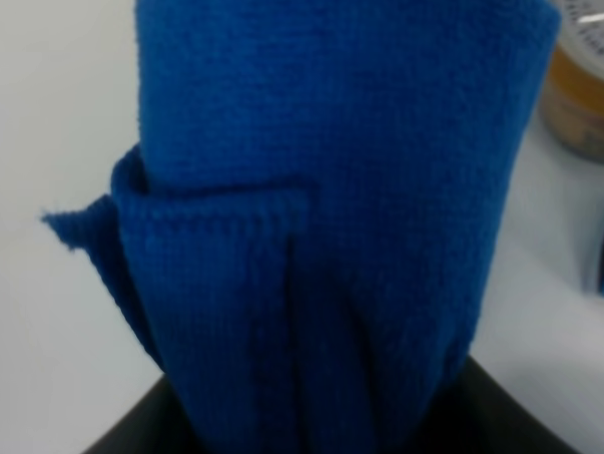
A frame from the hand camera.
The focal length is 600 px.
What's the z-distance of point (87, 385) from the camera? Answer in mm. Approximately 279 millimeters.
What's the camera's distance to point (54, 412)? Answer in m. About 0.283 meters from the camera.
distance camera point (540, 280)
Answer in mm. Its depth is about 222 millimeters.
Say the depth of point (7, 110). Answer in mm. That's 315 millimeters.
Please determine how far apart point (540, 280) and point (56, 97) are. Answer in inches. They're about 9.5 inches apart.
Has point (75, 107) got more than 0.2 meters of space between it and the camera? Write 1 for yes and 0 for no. 1
